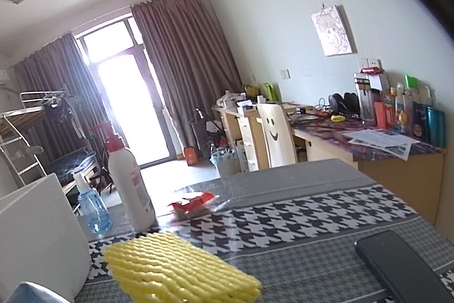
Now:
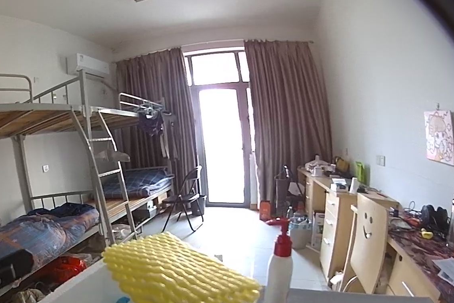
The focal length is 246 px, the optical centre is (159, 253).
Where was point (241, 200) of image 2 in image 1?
[166, 154]
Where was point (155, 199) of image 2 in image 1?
[83, 179]
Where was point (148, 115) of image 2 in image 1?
[53, 104]
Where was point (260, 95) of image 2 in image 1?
[157, 52]
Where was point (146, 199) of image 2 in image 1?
[73, 182]
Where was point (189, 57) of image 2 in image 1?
[81, 38]
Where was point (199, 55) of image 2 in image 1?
[90, 33]
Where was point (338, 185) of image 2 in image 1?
[244, 107]
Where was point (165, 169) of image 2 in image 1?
[86, 149]
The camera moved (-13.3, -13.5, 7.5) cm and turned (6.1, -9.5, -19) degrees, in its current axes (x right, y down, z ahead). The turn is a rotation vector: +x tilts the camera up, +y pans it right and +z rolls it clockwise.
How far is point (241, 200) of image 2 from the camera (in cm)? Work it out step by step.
In image 1: (166, 154)
Lens distortion: too large to triangulate
Estimated depth ≈ 376.5 cm
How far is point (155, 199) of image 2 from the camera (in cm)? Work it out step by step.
In image 1: (83, 179)
Lens distortion: too large to triangulate
Estimated depth ≈ 344.5 cm
